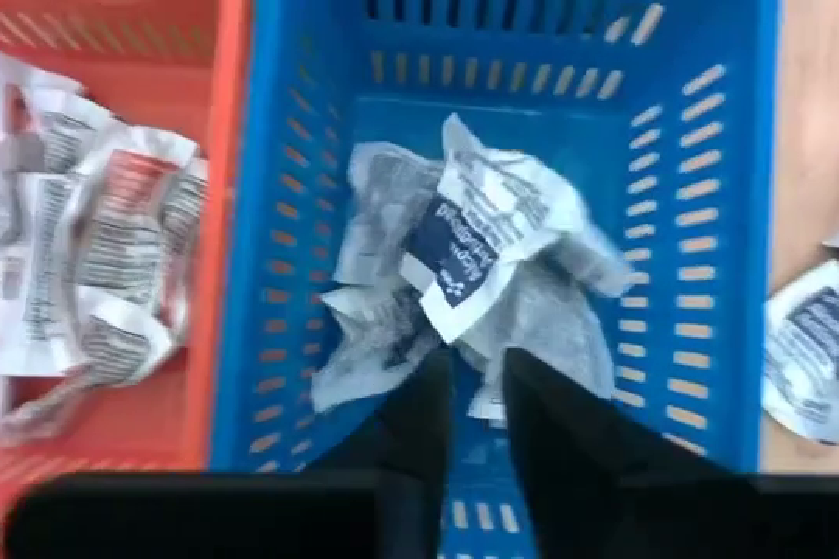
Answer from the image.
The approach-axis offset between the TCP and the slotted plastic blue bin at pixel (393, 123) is 72 millimeters.
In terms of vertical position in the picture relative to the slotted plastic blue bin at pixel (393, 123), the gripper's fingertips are further down.
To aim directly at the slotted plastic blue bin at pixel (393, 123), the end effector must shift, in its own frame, up.
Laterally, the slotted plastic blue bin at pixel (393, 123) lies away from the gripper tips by 20 millimeters to the left.
